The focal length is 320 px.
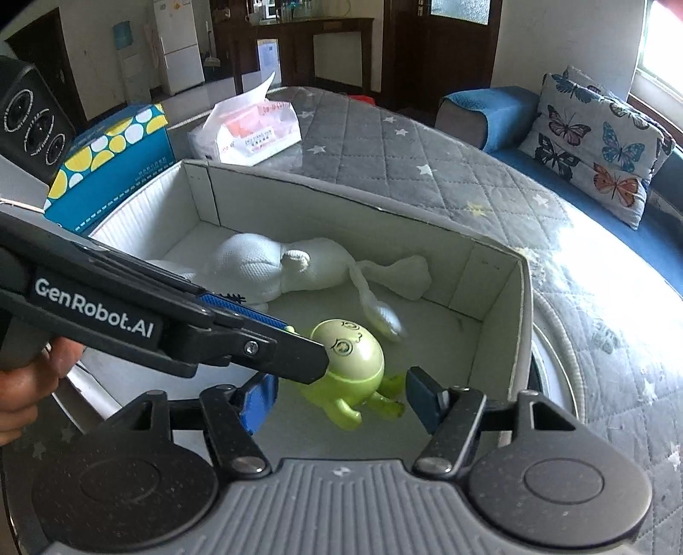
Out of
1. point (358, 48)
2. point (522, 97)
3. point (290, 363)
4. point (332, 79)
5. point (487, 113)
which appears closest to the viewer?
point (290, 363)

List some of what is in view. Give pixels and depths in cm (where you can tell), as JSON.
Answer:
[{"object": "tissue pack", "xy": [252, 132], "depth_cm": 32.9}, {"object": "blue dotted carton", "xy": [115, 158], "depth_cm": 28.6}, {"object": "white knitted rabbit", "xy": [273, 269]}, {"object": "open grey box", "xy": [523, 308], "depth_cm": 14.7}]

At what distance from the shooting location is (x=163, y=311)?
6.9 cm

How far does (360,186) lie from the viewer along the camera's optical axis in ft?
1.056

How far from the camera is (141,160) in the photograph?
321 mm

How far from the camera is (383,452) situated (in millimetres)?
165

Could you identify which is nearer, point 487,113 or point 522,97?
point 487,113

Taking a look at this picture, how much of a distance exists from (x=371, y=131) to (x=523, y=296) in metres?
0.358

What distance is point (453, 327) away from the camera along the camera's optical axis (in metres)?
0.217

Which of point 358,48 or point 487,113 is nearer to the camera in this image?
point 487,113

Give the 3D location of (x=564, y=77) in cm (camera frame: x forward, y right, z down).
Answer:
(88.2, 98.7, -96.8)

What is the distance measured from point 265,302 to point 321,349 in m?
0.088

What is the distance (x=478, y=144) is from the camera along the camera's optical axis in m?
0.952

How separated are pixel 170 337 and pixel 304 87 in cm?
68.7

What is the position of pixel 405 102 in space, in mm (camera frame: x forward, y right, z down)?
(2079, 491, -1493)

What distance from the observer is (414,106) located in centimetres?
204.8

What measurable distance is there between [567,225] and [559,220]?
1.1 cm

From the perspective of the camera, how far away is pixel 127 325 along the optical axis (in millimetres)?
65
